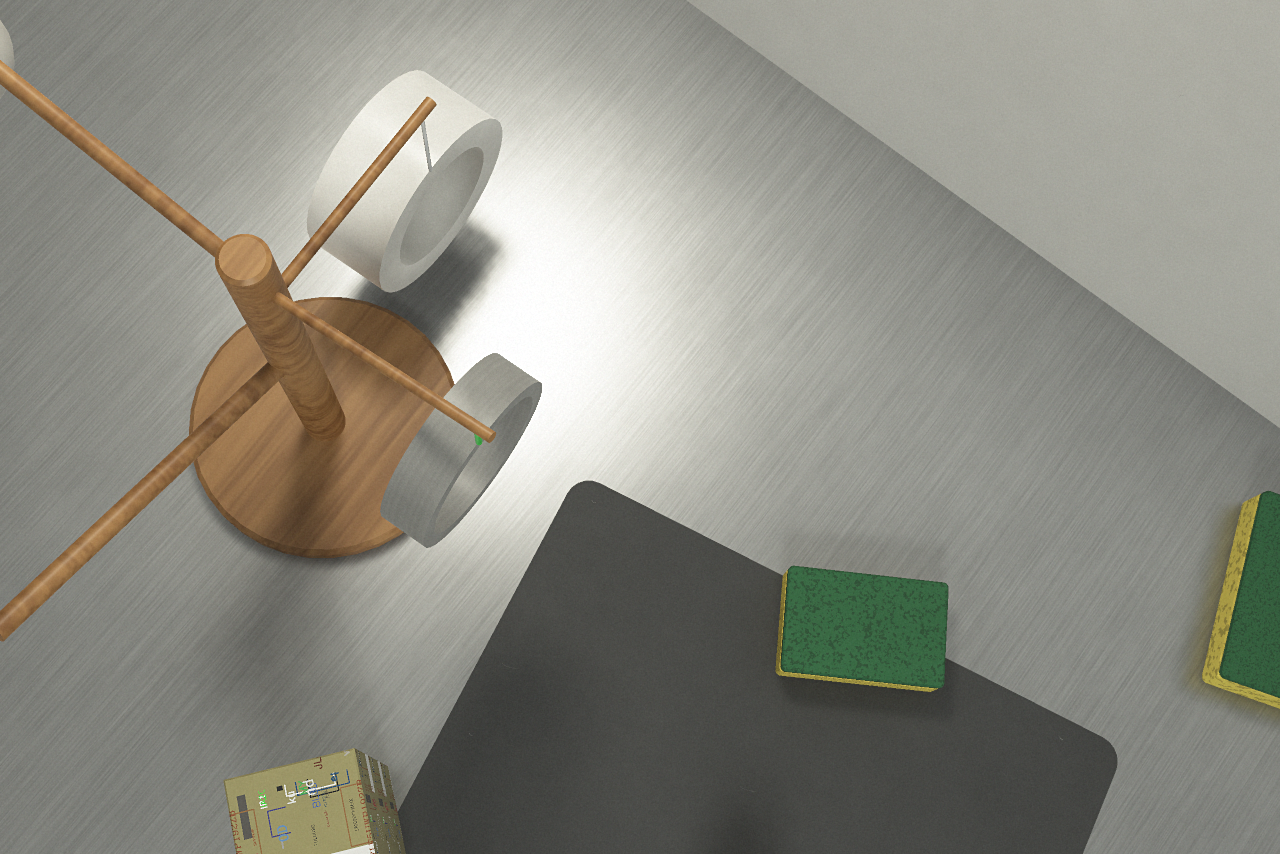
- d(the sponge at (862, 629), the surface at (931, 400)): 0.154 m
- farther of the surface at (815, 650) and the surface at (257, 274): the surface at (815, 650)
- the sponge at (862, 629) depth: 0.861 m
- point-to-point distance the surface at (257, 274)–the surface at (743, 680): 0.383 m
- the surface at (402, 832) distance from viewpoint: 0.841 m
- the surface at (289, 546) z distance from camera: 0.865 m
- camera range to the surface at (493, 809): 0.847 m
